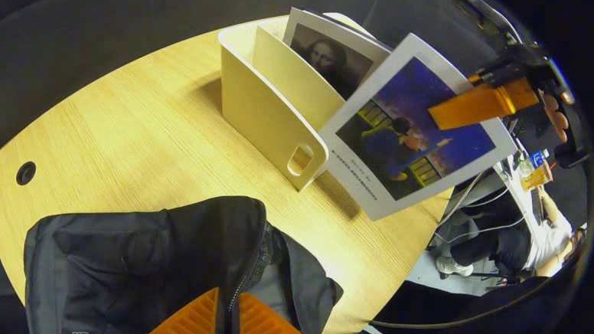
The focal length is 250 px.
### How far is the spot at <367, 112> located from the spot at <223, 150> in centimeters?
26 cm.

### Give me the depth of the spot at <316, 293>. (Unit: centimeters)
32 cm.

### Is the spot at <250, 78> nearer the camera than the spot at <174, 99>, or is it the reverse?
The spot at <250, 78>.

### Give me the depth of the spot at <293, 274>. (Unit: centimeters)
31 cm.

